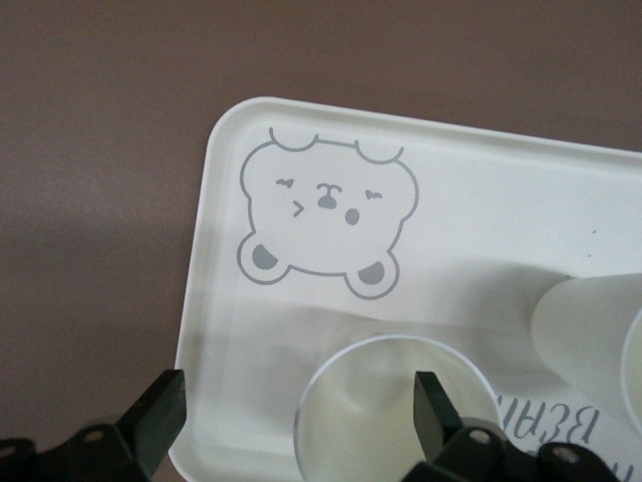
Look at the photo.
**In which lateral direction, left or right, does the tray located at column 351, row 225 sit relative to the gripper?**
right

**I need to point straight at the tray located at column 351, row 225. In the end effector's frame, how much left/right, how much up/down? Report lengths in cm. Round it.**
3 centimeters right / 7 centimeters up

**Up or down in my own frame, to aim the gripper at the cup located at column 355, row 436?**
down

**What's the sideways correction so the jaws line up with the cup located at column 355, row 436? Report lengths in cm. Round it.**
3 centimeters right

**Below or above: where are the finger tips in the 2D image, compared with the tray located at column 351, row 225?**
below

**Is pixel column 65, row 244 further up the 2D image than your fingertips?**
yes

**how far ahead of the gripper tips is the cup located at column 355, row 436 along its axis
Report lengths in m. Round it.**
about 0.03 meters

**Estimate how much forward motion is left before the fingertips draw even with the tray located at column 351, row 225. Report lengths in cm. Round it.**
about 7 centimeters

